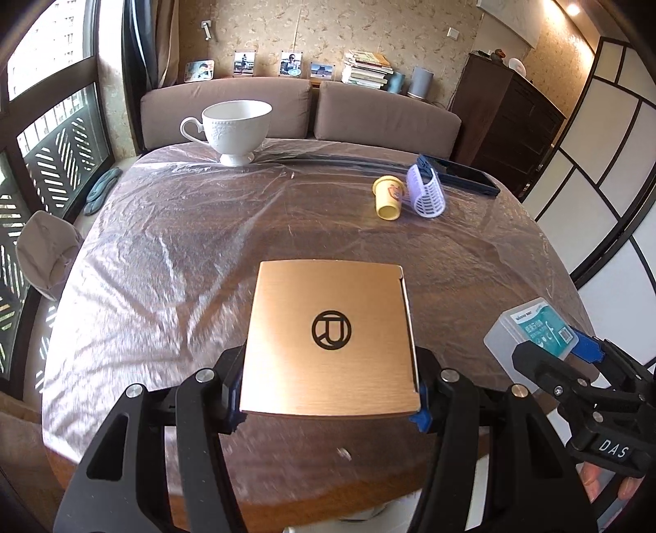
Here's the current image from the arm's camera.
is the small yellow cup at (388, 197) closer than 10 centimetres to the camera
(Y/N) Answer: N.
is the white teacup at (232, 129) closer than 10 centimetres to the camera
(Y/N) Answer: N.
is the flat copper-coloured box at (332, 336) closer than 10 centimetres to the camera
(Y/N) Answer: Y.
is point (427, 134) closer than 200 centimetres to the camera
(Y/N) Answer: Y.
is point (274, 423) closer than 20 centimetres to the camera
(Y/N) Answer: Y.
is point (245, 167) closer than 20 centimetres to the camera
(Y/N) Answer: N.
